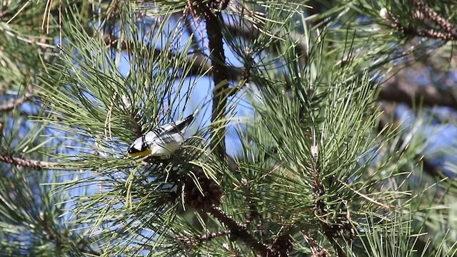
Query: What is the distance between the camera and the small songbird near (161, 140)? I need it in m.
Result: 1.73 m
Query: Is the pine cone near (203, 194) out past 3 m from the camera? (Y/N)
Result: N
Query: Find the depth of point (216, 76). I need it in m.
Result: 2.05 m
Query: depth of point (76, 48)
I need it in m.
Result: 1.81 m
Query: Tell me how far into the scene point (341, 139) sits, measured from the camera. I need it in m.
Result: 1.87 m
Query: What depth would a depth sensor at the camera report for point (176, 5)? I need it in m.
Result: 1.93 m
